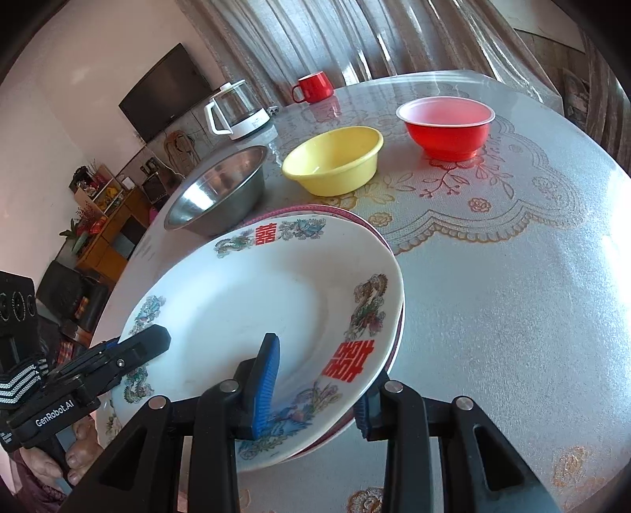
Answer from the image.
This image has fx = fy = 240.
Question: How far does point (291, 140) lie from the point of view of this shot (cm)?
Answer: 42.6cm

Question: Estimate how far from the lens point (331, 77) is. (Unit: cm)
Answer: 131.7cm

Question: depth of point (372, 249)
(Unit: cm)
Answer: 13.6cm

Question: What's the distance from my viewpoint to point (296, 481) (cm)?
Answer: 10.7cm

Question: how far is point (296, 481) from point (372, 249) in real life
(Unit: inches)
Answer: 5.9in

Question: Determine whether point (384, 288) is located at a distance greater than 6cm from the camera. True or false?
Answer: true

